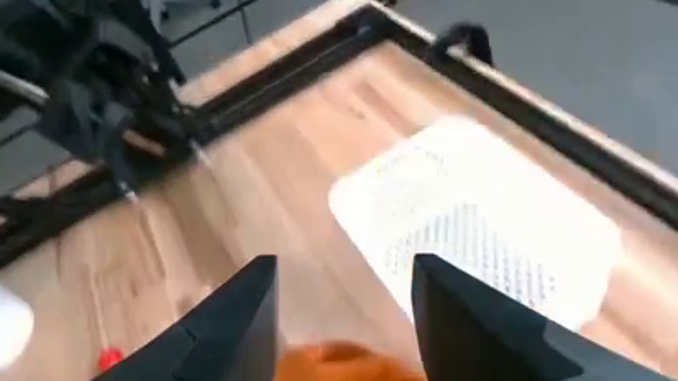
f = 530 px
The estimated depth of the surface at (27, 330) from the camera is 581 mm.
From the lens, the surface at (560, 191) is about 403 mm away.
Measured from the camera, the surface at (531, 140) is 555 mm away.
